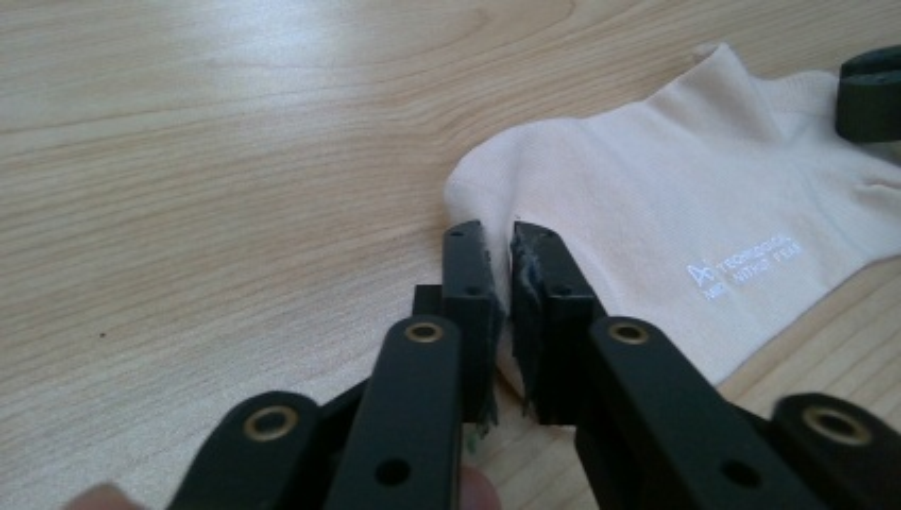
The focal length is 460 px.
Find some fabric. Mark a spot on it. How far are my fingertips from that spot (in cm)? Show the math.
Where the fingertips would meet: at (490, 285), depth: about 11.4 cm
Fabric: at (717, 207), depth: about 13.5 cm
Ahead = object depth - fingertip depth = 13.5 - 11.4 = 2.1 cm
Right of the fingertips: about 6.9 cm
Down from the fingertips: about -2.2 cm
Straight-line distance = sqrt(ahead^2 + right^2 + down^2) = sqrt(2.1^2 + 6.9^2 + (-2.2)^2) = 7.5 cm
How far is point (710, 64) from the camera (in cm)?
15.9
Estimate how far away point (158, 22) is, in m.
0.139
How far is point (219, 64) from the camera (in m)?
0.136
